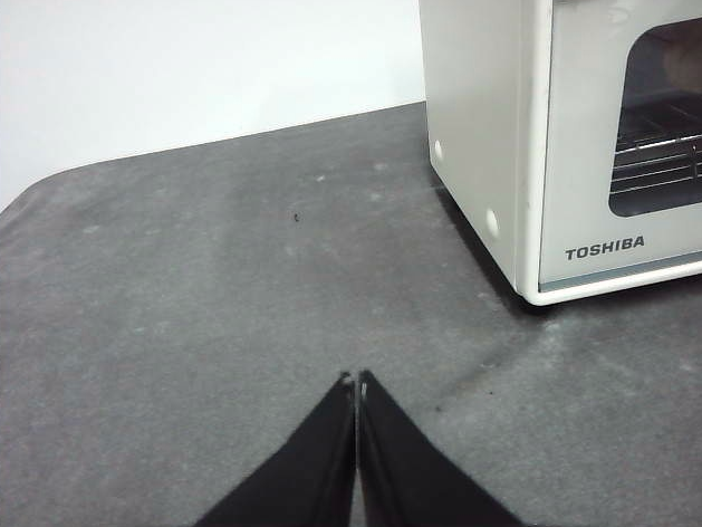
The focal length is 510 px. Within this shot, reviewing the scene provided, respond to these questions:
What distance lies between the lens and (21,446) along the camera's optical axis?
285 millimetres

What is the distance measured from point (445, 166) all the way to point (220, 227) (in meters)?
0.219

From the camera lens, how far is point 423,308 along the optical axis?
1.079ft

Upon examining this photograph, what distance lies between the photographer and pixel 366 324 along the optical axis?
1.068 feet

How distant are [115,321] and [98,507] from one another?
15.9cm

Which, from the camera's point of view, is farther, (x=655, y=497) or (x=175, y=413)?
(x=175, y=413)

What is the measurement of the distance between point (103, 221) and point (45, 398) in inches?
10.23

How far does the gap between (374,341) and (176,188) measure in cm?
36.8

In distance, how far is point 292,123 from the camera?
0.699 meters

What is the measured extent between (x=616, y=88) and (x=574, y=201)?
0.053 metres

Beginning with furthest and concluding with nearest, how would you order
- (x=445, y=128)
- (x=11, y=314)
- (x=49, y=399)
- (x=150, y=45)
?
(x=150, y=45)
(x=11, y=314)
(x=445, y=128)
(x=49, y=399)

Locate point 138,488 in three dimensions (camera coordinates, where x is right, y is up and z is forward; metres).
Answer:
(-0.103, -0.110, 0.249)

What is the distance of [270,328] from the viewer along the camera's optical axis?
33.7cm

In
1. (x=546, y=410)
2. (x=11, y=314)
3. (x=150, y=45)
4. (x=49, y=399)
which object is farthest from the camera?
(x=150, y=45)

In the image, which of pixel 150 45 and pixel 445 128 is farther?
pixel 150 45

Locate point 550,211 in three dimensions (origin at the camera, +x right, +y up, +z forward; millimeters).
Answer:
(96, 25, 244)

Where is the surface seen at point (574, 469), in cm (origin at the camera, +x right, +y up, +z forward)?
(9.7, -9.0, 22.1)

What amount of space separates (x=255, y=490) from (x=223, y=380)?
0.241 meters

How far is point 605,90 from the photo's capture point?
213 millimetres

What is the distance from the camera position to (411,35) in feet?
2.152

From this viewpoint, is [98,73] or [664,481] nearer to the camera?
[664,481]

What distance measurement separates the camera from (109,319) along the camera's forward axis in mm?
377

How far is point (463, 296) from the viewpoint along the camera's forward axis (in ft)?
1.088
